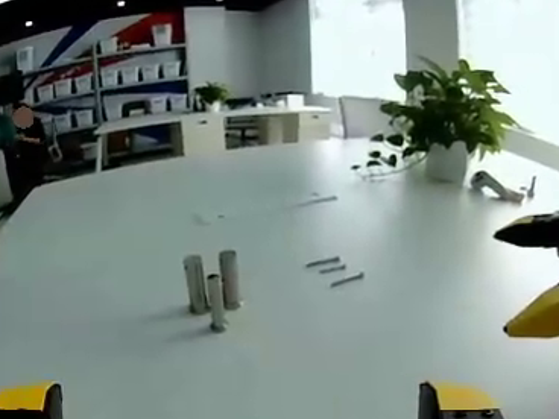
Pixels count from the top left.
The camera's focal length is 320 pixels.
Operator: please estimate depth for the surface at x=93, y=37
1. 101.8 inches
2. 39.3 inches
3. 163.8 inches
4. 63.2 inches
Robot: 3.
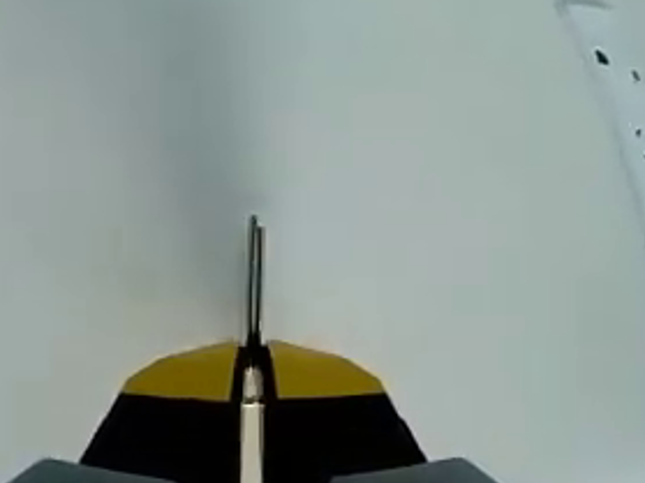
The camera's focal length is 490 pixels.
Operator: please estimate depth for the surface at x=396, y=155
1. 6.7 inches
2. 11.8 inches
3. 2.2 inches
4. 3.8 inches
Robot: 1.
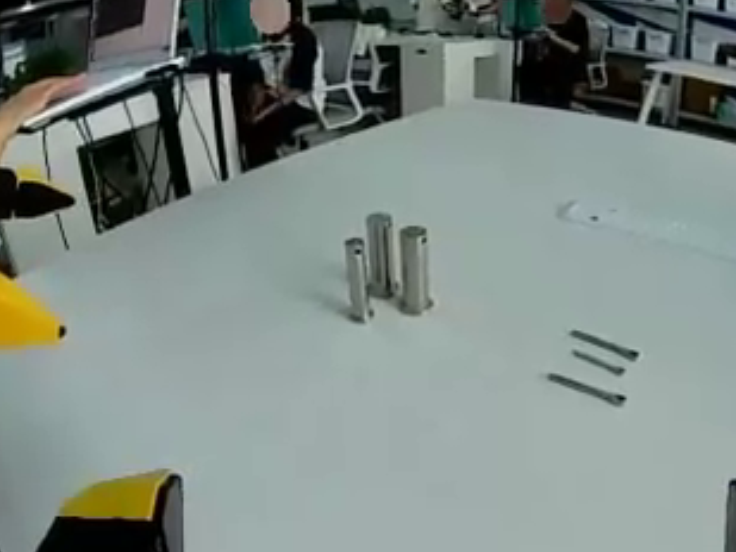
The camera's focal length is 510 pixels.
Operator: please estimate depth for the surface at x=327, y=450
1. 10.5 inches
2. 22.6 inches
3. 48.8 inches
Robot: 1.
